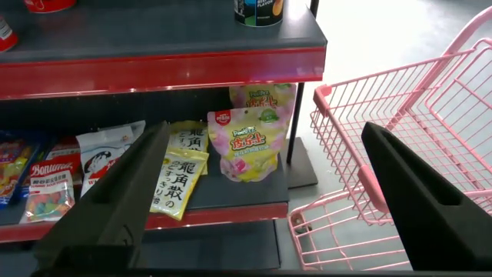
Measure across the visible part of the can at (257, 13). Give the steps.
Actual span ≈ 5.8 cm
Edge pixels: (235, 13), (282, 13)
Apparent span = 282 - 235 = 47 px
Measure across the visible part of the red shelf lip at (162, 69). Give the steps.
Actual span ≈ 3.8 cm
Edge pixels: (162, 55), (163, 89)
Apparent span = sqrt((163 - 162)^2 + (89 - 55)^2) = 34 px
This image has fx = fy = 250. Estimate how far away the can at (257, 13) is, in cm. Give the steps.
Distance from the camera = focal length * actual span / apparent span = 250 * 5.8 / 47 = 30.9 cm
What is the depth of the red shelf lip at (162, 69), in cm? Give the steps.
Distance from the camera = focal length * actual span / apparent span = 250 * 3.8 / 34 = 27.9 cm
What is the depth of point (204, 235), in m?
0.940
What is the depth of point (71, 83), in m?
0.292
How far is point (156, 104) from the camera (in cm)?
71.5
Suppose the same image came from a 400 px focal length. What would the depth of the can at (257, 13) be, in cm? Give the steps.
Distance from the camera = focal length * actual span / apparent span = 400 * 5.8 / 47 = 49.4 cm
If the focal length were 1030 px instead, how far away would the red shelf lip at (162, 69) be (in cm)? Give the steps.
Distance from the camera = focal length * actual span / apparent span = 1030 * 3.8 / 34 = 115.1 cm
